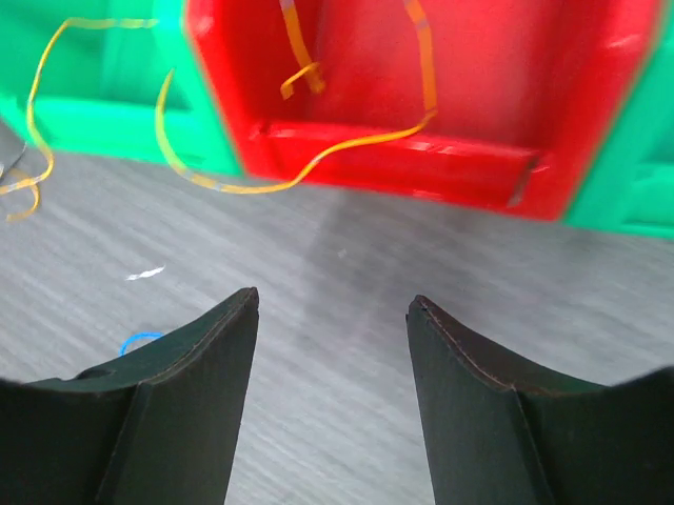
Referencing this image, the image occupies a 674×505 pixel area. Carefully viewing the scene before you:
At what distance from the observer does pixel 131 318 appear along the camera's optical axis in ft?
0.754

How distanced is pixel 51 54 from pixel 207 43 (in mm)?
114

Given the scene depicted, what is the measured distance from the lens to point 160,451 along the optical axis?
70 mm

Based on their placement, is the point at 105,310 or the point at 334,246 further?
the point at 105,310

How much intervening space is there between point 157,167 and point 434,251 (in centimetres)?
15.0

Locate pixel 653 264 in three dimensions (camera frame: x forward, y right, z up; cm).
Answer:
(15.9, 12.2, -0.5)

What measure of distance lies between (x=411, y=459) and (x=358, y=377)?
45mm

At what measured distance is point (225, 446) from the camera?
11.1 centimetres

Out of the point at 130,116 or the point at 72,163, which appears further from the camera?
the point at 72,163

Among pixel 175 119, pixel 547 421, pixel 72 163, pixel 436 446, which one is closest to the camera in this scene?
pixel 547 421

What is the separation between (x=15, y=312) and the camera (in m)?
0.254

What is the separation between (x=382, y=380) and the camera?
0.630 feet

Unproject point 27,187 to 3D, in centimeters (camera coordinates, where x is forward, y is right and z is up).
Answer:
(24.4, -18.6, 3.8)

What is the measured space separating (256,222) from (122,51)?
11.5cm

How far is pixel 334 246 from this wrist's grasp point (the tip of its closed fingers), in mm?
49

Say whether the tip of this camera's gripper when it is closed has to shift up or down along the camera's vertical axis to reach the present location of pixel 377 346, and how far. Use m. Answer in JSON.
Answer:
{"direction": "down", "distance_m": 0.026}

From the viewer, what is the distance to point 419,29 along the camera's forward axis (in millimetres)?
173

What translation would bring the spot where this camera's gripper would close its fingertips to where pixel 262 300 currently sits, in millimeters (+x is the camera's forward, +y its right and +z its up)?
(57, -35, -6)

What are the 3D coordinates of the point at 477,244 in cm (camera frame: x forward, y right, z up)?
(17.6, 5.9, 0.3)

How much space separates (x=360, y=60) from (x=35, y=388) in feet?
0.573

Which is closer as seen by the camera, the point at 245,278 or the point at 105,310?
the point at 245,278

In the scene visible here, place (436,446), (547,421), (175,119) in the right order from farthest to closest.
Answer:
1. (175,119)
2. (436,446)
3. (547,421)

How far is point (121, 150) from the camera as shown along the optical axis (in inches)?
7.13

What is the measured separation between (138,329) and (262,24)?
174 millimetres

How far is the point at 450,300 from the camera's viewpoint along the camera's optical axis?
181 mm

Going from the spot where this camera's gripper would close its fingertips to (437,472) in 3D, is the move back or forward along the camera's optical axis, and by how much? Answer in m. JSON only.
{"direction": "back", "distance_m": 0.044}

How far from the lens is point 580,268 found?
0.544ft
